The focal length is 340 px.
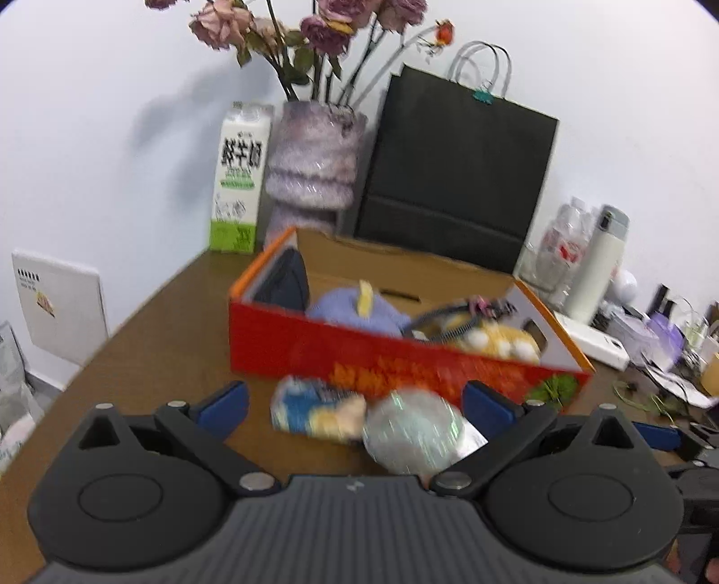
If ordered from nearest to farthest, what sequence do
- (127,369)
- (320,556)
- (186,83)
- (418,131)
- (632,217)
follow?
1. (320,556)
2. (127,369)
3. (418,131)
4. (186,83)
5. (632,217)

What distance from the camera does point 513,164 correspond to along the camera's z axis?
16.68 inches

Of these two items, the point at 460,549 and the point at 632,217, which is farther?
the point at 632,217

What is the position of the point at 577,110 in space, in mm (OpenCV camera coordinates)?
(425, -367, 466)

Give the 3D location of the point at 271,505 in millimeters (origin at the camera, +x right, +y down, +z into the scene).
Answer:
(-15, 37, 51)

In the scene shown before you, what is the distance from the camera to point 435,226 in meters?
0.47

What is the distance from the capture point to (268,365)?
0.26m

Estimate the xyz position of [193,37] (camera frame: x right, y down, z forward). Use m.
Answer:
(-0.301, -0.487, 0.421)

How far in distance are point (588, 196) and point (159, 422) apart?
2.437 feet

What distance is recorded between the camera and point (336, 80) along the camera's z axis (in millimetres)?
383

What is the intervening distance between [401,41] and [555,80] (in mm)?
298

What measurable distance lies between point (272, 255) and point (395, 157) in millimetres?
227

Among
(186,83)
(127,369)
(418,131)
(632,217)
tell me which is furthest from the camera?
(632,217)

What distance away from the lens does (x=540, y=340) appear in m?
0.35

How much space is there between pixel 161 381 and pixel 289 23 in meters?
0.57

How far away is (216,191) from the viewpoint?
0.45 metres

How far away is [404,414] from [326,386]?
82 mm

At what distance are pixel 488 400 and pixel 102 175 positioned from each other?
0.78 meters

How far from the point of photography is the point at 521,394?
262mm

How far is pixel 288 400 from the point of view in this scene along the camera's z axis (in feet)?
0.78

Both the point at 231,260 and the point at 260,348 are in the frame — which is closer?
the point at 260,348

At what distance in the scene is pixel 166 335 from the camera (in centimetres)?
28.5

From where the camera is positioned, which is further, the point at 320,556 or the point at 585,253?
the point at 585,253
